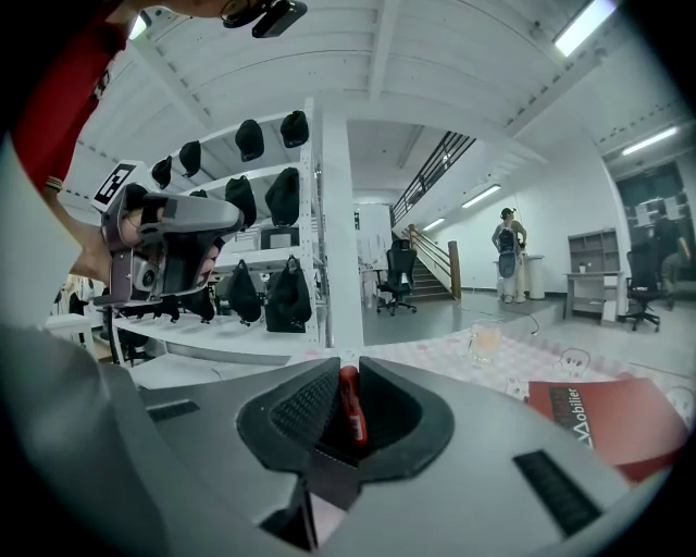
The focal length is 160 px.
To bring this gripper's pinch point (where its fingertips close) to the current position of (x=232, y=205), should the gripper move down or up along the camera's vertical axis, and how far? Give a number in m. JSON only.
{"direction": "up", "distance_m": 0.124}

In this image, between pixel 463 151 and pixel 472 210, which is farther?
pixel 472 210

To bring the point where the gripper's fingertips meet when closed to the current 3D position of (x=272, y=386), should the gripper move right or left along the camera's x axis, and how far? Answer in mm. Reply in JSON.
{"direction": "left", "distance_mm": 26}

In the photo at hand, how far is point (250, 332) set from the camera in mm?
857

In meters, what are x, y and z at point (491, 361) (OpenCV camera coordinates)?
(0.330, 0.200, 0.288)

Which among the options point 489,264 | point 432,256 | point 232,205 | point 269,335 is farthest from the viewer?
point 432,256

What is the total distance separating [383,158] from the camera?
419.3 cm

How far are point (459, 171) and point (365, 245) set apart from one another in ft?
8.808

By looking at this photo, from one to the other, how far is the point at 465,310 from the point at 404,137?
13.862ft

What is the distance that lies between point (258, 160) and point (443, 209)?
527.2cm

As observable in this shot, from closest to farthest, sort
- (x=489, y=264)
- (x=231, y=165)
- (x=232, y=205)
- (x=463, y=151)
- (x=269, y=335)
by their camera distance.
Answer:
1. (x=232, y=205)
2. (x=269, y=335)
3. (x=231, y=165)
4. (x=463, y=151)
5. (x=489, y=264)

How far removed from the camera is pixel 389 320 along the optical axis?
7.797ft

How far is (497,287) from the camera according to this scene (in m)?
2.615

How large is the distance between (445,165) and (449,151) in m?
0.373

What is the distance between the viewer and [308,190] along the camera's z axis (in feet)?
2.227

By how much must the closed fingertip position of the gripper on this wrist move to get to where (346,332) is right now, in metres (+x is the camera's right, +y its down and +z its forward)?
(-0.020, 0.339, 1.005)

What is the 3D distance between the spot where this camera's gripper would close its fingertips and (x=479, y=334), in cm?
36.8

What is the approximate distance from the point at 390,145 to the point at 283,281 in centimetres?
483.8

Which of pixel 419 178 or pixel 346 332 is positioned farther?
pixel 419 178

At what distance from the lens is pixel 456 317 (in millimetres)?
2091

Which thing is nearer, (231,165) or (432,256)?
(231,165)

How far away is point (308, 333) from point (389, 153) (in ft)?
16.934

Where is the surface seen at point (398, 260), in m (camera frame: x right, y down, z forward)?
(0.742, -0.244, 2.454)

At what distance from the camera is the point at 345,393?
9.6cm

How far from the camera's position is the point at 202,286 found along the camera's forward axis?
0.159 meters

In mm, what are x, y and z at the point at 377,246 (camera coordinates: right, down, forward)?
(591, -642, 3441)

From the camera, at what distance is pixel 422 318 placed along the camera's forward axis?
227.7cm
